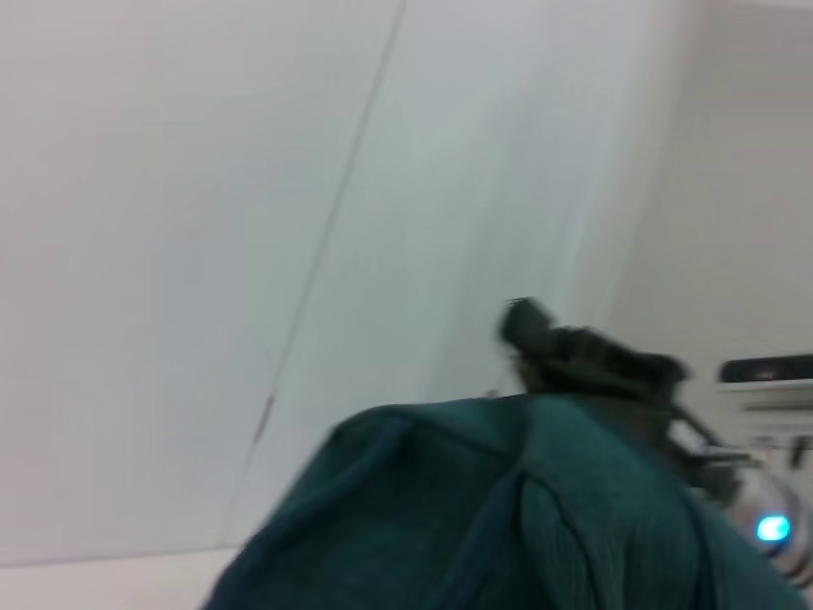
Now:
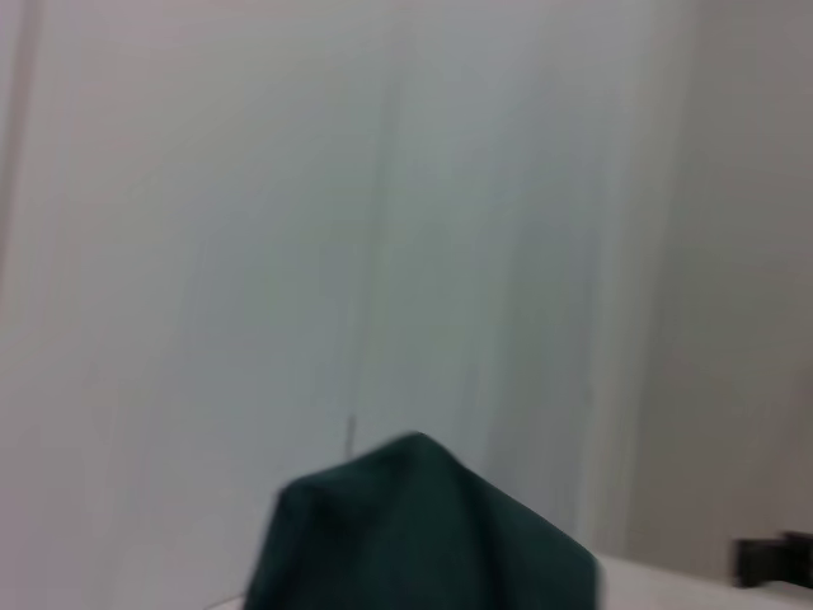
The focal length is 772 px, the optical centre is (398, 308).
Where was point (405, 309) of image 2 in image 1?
[346, 298]
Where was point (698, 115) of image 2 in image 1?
[663, 210]
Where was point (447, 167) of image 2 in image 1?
[425, 164]
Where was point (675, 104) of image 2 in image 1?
[644, 194]
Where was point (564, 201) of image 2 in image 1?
[526, 247]
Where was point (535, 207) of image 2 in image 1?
[498, 242]
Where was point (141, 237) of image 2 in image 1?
[77, 100]
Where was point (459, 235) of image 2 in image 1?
[418, 241]
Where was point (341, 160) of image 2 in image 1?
[320, 110]
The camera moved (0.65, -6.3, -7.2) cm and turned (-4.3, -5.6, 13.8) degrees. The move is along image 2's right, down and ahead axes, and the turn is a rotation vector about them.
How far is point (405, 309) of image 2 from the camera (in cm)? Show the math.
Same point in image 1: (346, 298)
Lens distortion: small
Without the rotation = (346, 298) rotated by (4.3, 5.6, -13.8) degrees = (413, 244)
Shift in y = 244 - 309 = -65 px
Pixels from centre = 244 - 308 = -64 px
Depth = (focal length * move down - pixels from centre * move ahead) / shift = (772 * (-6.3) - (-64) * (-7.2)) / (-65) = (-4863.6 - 460.8) / (-65) = -5324.4 / (-65) = 81.9 cm
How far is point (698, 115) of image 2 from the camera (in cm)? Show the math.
Same point in image 1: (663, 210)
Lens distortion: small
Without the rotation = (663, 210) rotated by (4.3, 5.6, -13.8) degrees = (714, 73)
Shift in y = 73 - 115 = -42 px
Pixels from centre = 73 - 308 = -235 px
Depth = (focal length * move down - pixels from centre * move ahead) / shift = (772 * (-6.3) - (-235) * (-7.2)) / (-42) = (-4863.6 - 1692) / (-42) = -6555.6 / (-42) = 156.1 cm
